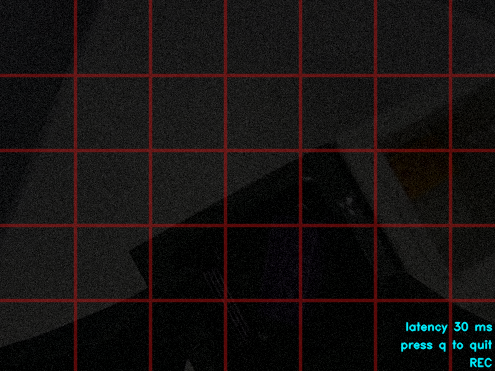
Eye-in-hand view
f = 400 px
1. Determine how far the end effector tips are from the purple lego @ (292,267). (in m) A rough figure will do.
0.10
